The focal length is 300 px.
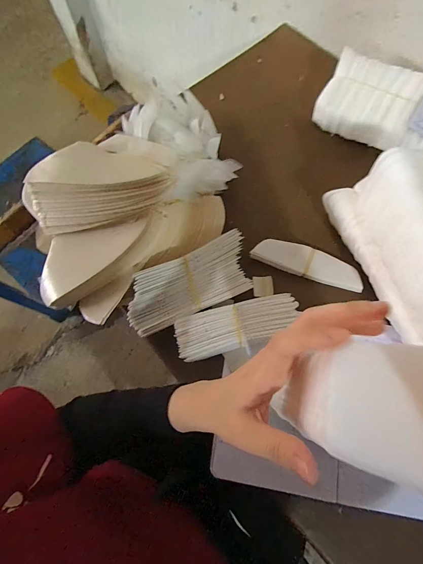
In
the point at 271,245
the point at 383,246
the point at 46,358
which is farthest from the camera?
the point at 46,358

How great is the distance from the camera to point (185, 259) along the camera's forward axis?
0.452 meters

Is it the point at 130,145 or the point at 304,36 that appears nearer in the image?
the point at 130,145

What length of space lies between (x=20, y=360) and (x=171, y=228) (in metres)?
1.019

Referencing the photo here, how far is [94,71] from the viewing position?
4.610ft

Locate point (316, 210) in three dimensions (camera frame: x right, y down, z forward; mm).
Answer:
(194, -133, 553)

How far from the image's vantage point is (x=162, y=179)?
15.86 inches

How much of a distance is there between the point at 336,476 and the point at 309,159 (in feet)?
1.764

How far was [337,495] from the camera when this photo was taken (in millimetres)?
397

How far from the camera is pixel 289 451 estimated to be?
199 mm

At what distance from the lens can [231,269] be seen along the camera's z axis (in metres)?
0.472

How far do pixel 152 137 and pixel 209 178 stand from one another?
0.125 meters

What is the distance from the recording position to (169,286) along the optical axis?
0.441 metres

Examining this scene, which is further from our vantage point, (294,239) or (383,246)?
(294,239)

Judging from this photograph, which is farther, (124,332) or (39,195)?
(124,332)

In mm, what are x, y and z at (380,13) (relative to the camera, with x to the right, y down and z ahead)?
(311, -493, 550)

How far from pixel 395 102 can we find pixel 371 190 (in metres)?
0.247

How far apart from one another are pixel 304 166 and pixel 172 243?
1.023 feet

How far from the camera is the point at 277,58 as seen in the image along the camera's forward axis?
2.168 feet

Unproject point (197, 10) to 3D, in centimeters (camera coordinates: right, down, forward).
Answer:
(-4.0, -77.4, 85.2)

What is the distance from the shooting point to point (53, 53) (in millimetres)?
1458

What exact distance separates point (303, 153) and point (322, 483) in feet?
1.832

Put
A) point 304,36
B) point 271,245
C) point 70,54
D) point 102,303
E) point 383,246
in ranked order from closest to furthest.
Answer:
point 383,246 → point 102,303 → point 271,245 → point 304,36 → point 70,54
